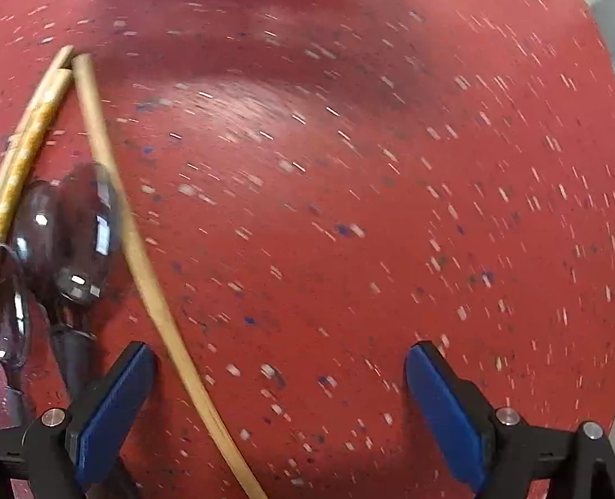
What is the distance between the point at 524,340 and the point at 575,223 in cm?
5.8

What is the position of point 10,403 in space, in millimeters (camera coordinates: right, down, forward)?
(-117, 62, 88)

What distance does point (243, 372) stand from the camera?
0.337 ft

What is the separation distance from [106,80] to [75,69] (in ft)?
0.067

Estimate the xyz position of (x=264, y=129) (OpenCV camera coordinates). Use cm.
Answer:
(-1.4, -4.0, 10.8)

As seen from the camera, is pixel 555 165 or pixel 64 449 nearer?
pixel 64 449

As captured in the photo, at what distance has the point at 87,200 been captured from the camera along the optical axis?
3.80 inches

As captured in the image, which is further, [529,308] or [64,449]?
[529,308]

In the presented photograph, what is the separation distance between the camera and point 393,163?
0.112 meters

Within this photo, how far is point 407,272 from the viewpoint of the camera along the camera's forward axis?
110mm

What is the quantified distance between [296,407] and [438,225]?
0.077m

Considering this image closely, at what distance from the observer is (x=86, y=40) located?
0.105 meters

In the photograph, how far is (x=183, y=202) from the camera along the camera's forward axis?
0.104m

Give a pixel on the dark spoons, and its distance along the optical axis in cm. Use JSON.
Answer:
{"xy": [76, 234], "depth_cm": 9.4}

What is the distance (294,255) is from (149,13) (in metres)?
0.118

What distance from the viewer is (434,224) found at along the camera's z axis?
4.40 inches

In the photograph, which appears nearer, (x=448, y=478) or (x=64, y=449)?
(x=64, y=449)

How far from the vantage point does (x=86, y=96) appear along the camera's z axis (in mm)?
102
